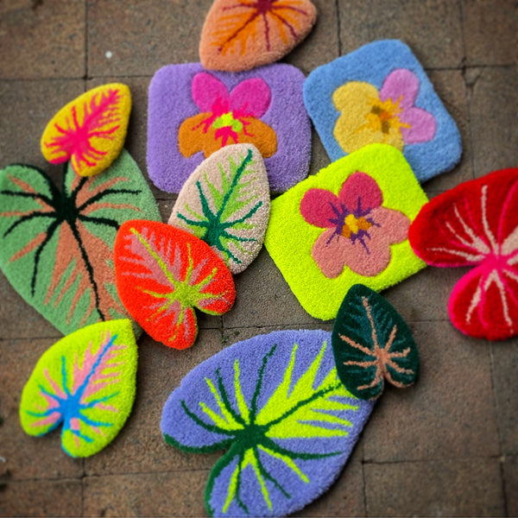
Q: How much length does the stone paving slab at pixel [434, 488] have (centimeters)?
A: Somewhere around 20.0 centimetres.
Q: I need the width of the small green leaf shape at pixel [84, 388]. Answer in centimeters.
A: 15.7 centimetres
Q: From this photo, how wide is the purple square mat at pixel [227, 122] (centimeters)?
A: I'd put it at 25.5 centimetres.
